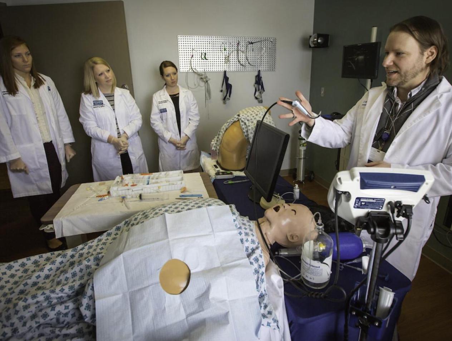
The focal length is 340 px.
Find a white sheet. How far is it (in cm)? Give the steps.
Location: (110, 208)
Endpoints: (53, 220), (202, 183)
Size in the image = √((202 - 53)² + (220 - 183)²) = 154 px
Actual size ≈ 81.6 cm
Depth = focal length · actual size / size in the image = 340 · 81.6 / 154 = 180.2 cm
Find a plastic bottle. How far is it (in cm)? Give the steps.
Location: (316, 257)
Endpoints: (314, 288), (319, 218)
Size in the image = √((319 - 314)² + (288 - 218)²) = 70 px
Actual size ≈ 27.1 cm
Depth = focal length · actual size / size in the image = 340 · 27.1 / 70 = 131.6 cm
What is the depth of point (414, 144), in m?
1.620
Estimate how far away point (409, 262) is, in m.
1.730
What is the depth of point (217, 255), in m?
1.357
